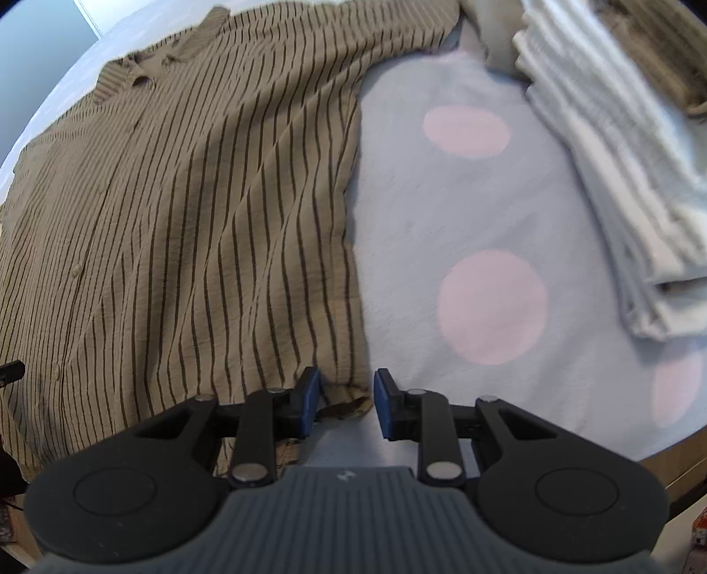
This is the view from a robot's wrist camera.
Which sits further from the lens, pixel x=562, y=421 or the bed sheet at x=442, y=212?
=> The bed sheet at x=442, y=212.
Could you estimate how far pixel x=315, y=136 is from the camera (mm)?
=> 227 mm.
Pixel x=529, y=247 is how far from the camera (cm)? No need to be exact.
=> 19 cm.
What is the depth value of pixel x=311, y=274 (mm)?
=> 187 mm.
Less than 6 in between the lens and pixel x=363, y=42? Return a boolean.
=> False
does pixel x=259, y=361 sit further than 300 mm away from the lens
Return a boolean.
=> False
